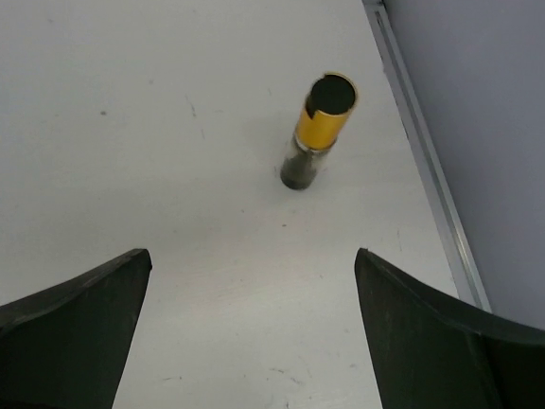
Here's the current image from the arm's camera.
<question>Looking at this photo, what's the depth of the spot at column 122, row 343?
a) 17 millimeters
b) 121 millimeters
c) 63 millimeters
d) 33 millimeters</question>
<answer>b</answer>
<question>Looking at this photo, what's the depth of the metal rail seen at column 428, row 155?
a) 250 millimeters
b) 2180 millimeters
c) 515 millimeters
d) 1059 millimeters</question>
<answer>c</answer>
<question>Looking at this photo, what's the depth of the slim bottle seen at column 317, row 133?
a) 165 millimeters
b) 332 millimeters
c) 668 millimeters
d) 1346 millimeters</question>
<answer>b</answer>
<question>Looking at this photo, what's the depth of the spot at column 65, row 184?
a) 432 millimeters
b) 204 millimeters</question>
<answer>a</answer>
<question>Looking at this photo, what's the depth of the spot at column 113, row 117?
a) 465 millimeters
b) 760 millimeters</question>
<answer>a</answer>
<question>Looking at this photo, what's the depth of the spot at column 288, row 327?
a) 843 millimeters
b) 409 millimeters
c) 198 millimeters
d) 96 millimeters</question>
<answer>b</answer>
